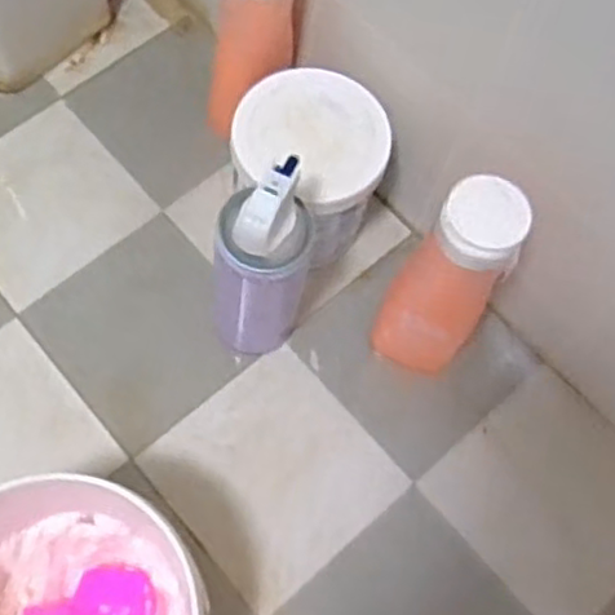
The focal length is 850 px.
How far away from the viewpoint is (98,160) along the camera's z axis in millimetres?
742

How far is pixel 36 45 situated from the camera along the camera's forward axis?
738mm

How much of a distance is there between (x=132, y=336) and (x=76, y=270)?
0.073m

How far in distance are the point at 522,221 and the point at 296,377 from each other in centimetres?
24.5

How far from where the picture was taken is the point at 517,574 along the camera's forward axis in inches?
25.50

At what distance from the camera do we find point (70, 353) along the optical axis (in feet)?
2.225

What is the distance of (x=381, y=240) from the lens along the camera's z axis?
2.423ft

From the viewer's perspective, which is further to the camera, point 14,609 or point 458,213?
point 14,609

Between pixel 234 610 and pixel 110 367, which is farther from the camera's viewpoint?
pixel 110 367

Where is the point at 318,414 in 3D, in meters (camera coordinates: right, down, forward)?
(0.008, 0.083, 0.668)

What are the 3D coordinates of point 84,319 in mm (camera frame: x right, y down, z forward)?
(-182, 10, 688)

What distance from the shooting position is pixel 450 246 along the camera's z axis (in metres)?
0.510

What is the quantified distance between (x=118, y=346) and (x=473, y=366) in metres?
0.289

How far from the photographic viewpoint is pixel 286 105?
62.9 centimetres

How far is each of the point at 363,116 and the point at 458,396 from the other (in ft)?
0.768

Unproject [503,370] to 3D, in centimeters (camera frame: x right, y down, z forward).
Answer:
(15.7, 5.0, 70.7)

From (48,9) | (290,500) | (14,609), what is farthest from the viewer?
(48,9)

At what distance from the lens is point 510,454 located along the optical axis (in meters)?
0.680

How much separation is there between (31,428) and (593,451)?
1.445 feet

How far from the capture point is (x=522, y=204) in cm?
50.8

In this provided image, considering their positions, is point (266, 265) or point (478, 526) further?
point (478, 526)

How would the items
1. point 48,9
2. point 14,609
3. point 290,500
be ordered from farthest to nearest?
1. point 48,9
2. point 290,500
3. point 14,609

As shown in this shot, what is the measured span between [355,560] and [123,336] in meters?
0.252
